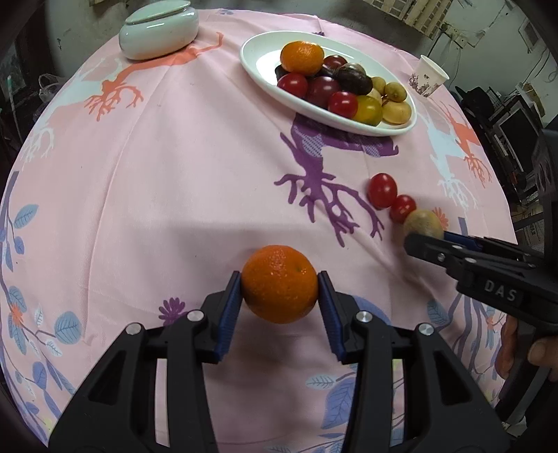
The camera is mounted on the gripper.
Which direction, right or left, in the image should the paper cup be carried to place it onto the orange at (279, 279)? Answer in JSON.
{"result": "left"}
Tracing a straight line with your finger from the paper cup toward the orange at (279, 279), do you move left or right? Answer in JSON.
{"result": "left"}
Hit the pink printed cloth at (153, 173) from its left side, as seen in the image: would it move toward the picture's middle? Answer in JSON.
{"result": "yes"}
If someone wrongly assumed the paper cup and the orange at (279, 279) were equally far from the camera, would they overestimate or underestimate how big the orange at (279, 279) is compared with the paper cup? Answer in JSON.
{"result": "overestimate"}
